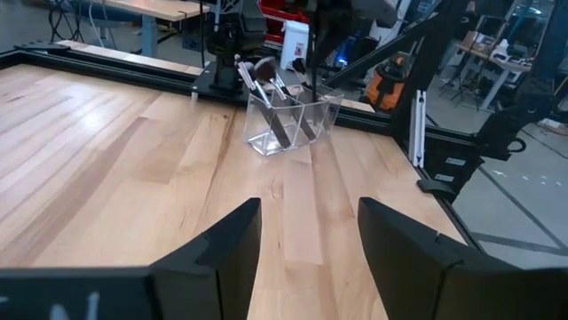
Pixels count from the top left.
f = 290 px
Of the point at 113,262 and the black frame rail located at 115,64, the shallower in depth is the point at 113,262.
Of the point at 153,169 and the point at 406,248, the shallower in depth is the point at 406,248.
Of the point at 168,158 and the point at 100,187, the shallower in depth is the point at 100,187.
Of the point at 479,196 and the point at 290,221, the shallower in depth is the point at 290,221.
The 3D distance between the black frame rail located at 115,64 and the point at 153,169 comes to 346 mm.
